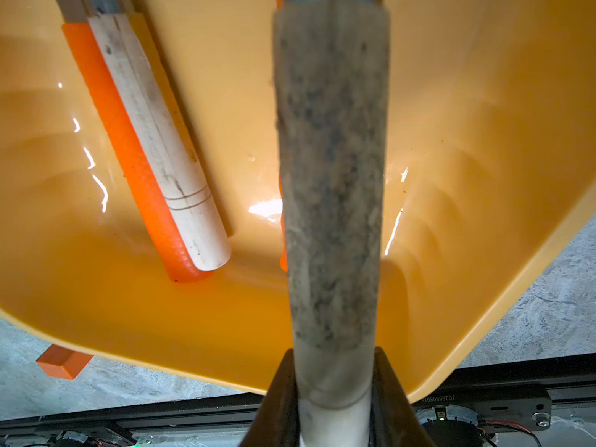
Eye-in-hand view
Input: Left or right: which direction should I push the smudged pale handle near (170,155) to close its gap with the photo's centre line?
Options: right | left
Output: right
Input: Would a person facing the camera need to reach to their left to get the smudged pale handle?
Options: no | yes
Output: no
